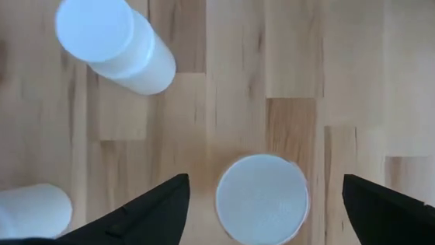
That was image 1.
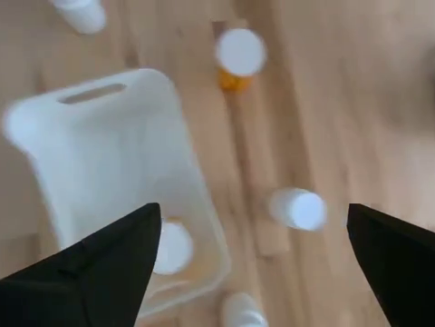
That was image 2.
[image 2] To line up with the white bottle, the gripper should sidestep right.
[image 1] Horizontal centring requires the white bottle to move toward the right.
